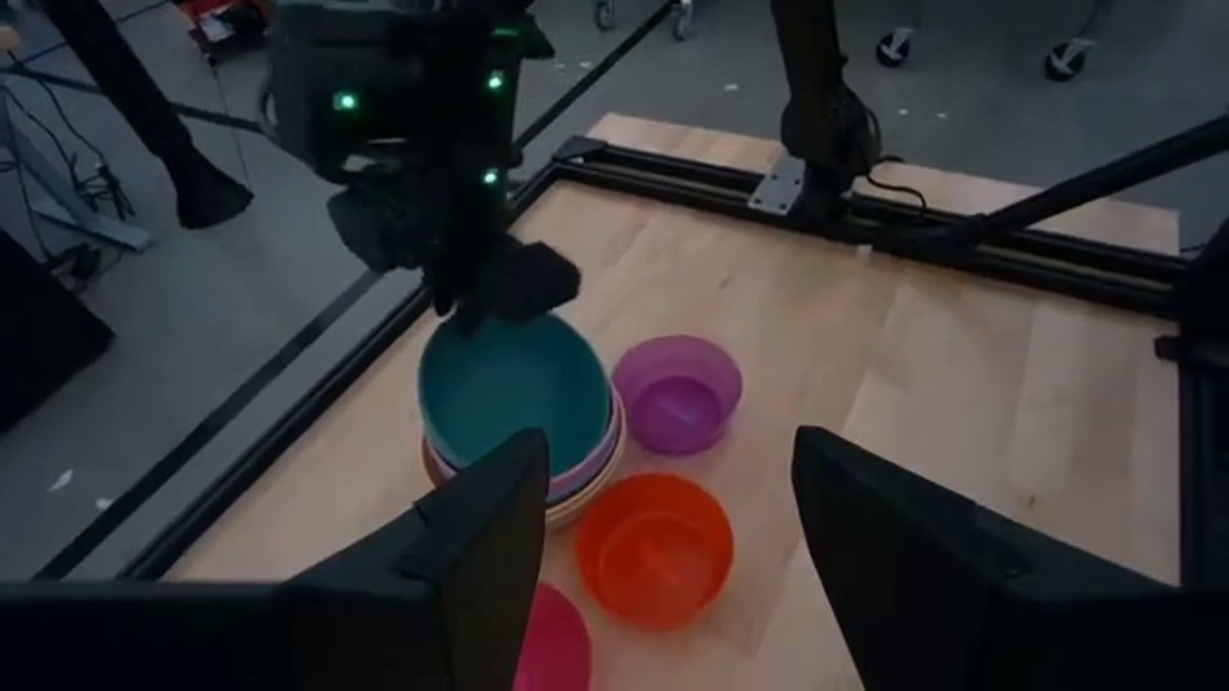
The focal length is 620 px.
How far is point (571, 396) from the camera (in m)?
0.491
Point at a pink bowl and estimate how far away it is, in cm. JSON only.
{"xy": [557, 651], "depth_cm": 44.9}
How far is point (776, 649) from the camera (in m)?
0.438
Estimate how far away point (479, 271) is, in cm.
38.1
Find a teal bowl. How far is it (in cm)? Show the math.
Position in the image: (513, 377)
Edge pixels: (419, 395), (609, 395)
Apparent size = 609 - 419 = 190 px
Actual size: about 13.9 cm
Depth = focal length * actual size / apparent size = 620 * 13.9 / 190 = 45.4 cm
